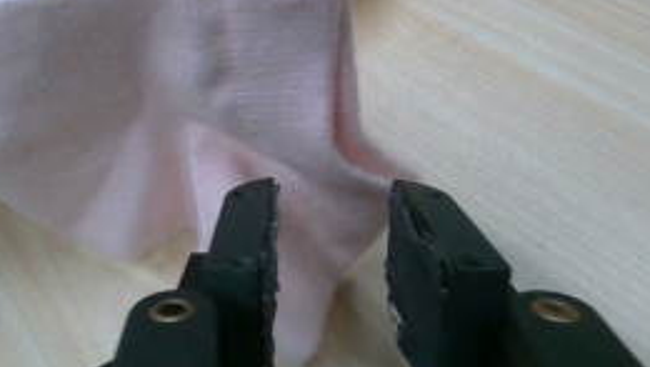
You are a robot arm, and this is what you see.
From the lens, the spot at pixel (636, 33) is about 0.154 m away.
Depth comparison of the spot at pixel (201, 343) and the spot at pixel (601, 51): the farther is the spot at pixel (601, 51).
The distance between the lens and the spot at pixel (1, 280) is 0.158 m.
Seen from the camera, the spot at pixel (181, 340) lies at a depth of 0.061 m.
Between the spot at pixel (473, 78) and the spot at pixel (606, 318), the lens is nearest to the spot at pixel (606, 318).
